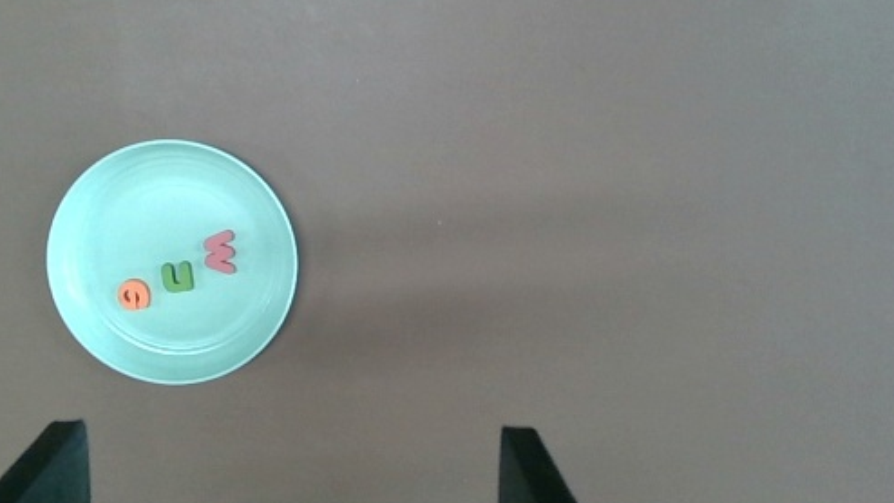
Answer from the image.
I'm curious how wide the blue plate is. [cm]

I'd say 19.7 cm.

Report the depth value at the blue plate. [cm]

The camera is 57.4 cm from the blue plate.

